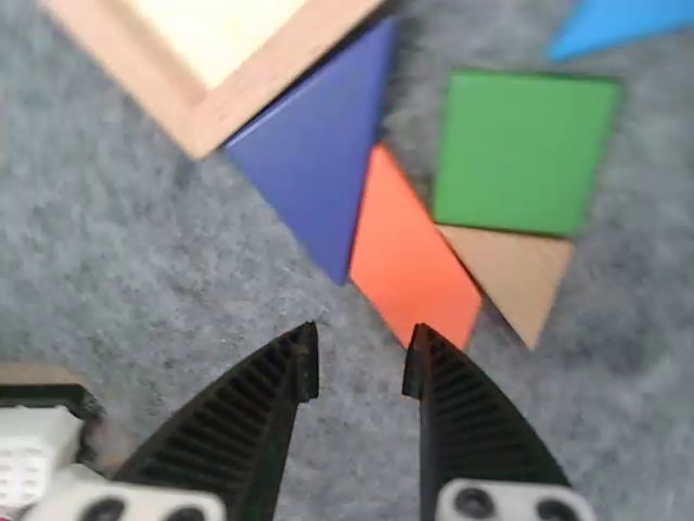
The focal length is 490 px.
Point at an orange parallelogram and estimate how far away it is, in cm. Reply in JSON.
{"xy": [412, 262], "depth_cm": 13.3}
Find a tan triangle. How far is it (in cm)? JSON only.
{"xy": [519, 277], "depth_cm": 13.2}
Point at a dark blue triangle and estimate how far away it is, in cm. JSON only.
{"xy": [320, 163], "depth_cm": 11.8}
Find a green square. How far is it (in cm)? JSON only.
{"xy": [526, 151], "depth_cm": 11.6}
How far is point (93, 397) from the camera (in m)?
0.172
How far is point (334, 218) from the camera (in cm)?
12.6
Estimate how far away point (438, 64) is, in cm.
11.5
